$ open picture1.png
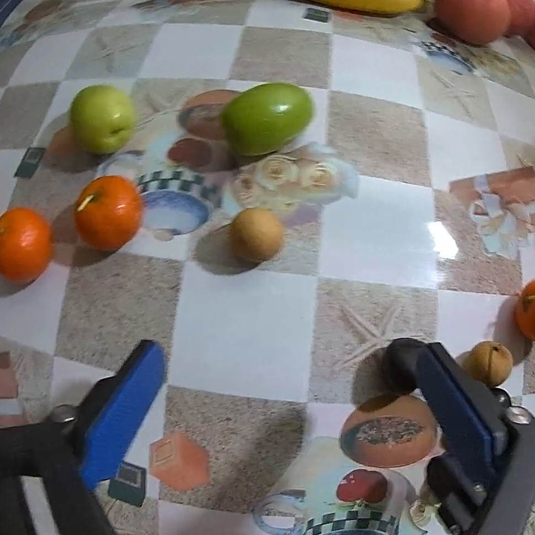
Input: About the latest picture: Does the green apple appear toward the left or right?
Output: left
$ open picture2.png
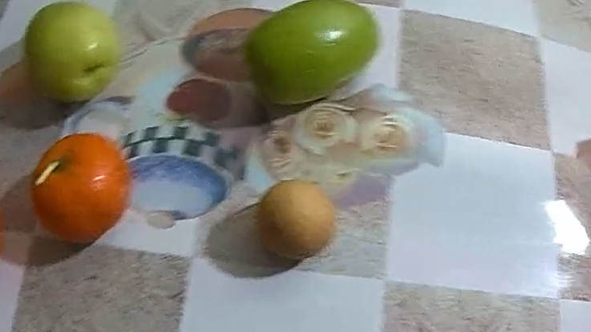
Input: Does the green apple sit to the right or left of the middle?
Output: left
